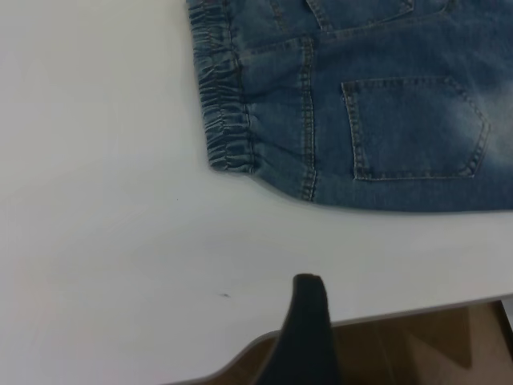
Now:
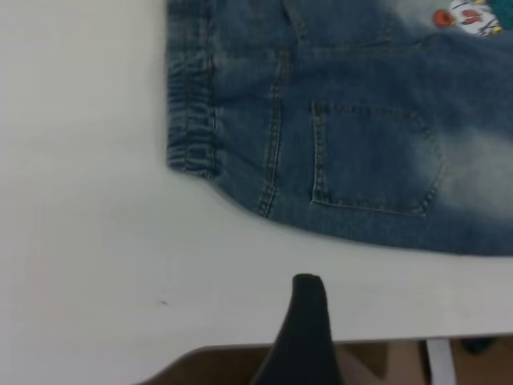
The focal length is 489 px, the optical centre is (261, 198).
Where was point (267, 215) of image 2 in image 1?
[312, 199]
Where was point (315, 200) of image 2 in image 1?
[358, 177]
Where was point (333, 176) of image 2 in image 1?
[372, 152]
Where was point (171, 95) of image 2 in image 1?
[204, 99]
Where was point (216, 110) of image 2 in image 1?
[249, 106]
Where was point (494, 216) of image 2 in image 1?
out of view
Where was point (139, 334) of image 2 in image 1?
[206, 325]
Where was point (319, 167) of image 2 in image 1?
[357, 145]
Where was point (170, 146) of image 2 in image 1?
[209, 148]
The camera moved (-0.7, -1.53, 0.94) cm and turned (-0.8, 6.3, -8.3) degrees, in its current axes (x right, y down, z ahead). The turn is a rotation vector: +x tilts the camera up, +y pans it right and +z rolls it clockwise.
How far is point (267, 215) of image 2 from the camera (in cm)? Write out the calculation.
Match in image 1: (312, 199)
Lens distortion: small
Corrected for the turn = (312, 199) rotated by (0.8, -6.3, 8.3) degrees = (258, 196)
Disparity in y = 196 - 215 = -19 px
Pixels from centre = 196 - 198 = -2 px
Depth = (focal length * move down - pixels from centre * move ahead) / disparity = (489 * (-1.53) - (-2) * 0.94) / (-19) = (-748.17 - (-1.88)) / (-19) = -746.29 / (-19) = 39.3 cm
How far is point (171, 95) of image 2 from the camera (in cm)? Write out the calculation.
Match in image 1: (204, 99)
Lens distortion: small
Corrected for the turn = (204, 99) rotated by (0.8, -6.3, 8.3) degrees = (164, 79)
Disparity in y = 79 - 95 = -16 px
Pixels from centre = 79 - 198 = -119 px
Depth = (focal length * move down - pixels from centre * move ahead) / disparity = (489 * (-1.53) - (-119) * 0.94) / (-16) = (-748.17 - (-111.86)) / (-16) = -636.31 / (-16) = 39.8 cm
